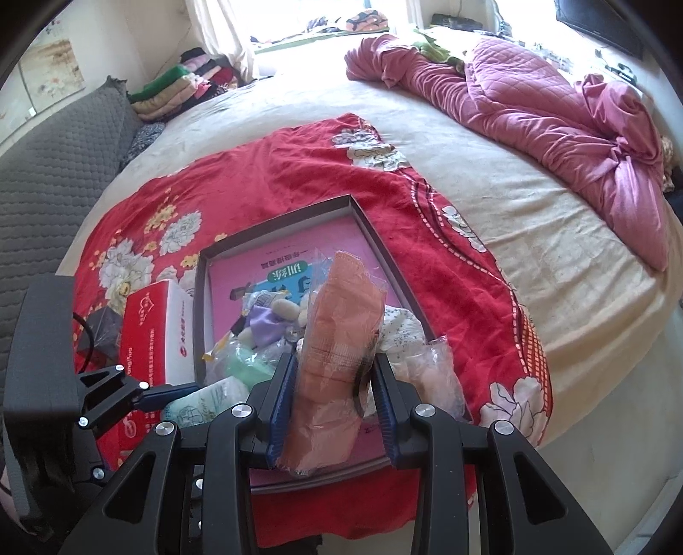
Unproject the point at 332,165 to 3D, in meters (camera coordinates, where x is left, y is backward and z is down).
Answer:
(0.006, -0.405, -0.213)

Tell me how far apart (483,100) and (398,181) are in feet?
1.214

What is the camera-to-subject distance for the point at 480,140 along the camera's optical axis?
0.449 m

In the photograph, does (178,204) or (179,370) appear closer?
(179,370)

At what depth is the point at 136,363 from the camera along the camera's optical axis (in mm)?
189

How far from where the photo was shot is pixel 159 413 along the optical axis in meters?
0.162

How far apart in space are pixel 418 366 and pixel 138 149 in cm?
158.3

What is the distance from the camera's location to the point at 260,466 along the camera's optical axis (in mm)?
65

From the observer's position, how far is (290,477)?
187mm

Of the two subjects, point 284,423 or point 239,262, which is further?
point 239,262

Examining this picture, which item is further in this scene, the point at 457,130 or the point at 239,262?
the point at 457,130

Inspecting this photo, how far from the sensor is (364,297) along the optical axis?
0.362 feet

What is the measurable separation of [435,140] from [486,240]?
30.7 centimetres

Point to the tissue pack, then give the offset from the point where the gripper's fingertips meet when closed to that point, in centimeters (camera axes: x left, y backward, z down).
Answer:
(205,401), offset (9.2, -2.6, 3.9)

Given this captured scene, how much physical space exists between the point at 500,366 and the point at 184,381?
30.0 cm

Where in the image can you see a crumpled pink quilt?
[555, 107]

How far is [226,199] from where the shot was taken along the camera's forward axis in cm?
45.2

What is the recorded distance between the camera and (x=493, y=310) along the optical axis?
235 mm

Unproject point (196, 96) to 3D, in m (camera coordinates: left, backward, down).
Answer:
(0.969, -1.249, -1.350)
